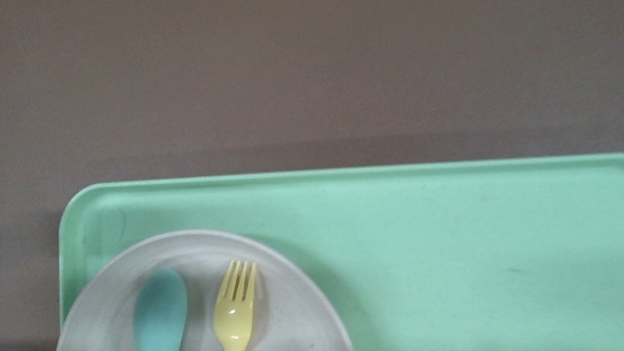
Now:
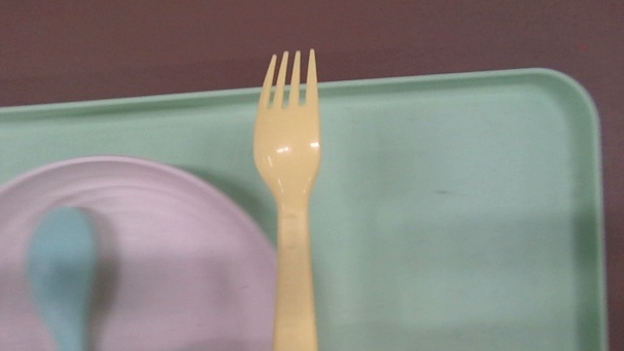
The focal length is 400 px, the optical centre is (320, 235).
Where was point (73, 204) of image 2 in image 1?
[173, 265]
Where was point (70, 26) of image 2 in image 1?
[181, 112]
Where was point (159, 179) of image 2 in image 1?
[245, 249]
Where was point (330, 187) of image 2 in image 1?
[400, 262]
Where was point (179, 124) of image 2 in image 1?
[265, 197]
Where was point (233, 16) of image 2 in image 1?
[317, 103]
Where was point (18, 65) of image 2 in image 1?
[139, 145]
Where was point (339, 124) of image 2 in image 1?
[411, 202]
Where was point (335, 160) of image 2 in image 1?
[406, 236]
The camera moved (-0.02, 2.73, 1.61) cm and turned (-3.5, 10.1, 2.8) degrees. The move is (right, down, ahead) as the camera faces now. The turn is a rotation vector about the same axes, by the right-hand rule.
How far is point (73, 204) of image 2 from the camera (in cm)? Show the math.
Match in image 1: (173, 265)
Lens distortion: small
With the camera's turn undone = (173, 265) rotated by (3.5, -10.1, -2.8) degrees = (88, 252)
Disparity in y = 252 - 204 = 48 px
Pixels from centre = 252 - 235 = 17 px
Depth = (focal length * move down - pixels from centre * move ahead) / disparity = (400 * 2.73 - 17 * 1.61) / 48 = (1092 - 27.37) / 48 = 1064.63 / 48 = 22.2 cm
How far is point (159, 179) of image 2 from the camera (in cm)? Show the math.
Match in image 1: (245, 249)
Lens distortion: small
With the camera's turn undone = (245, 249) rotated by (3.5, -10.1, -2.8) degrees = (169, 230)
Disparity in y = 230 - 179 = 51 px
Pixels from centre = 230 - 235 = -5 px
Depth = (focal length * move down - pixels from centre * move ahead) / disparity = (400 * 2.73 - (-5) * 1.61) / 51 = (1092 - (-8.05)) / 51 = 1100.05 / 51 = 21.6 cm
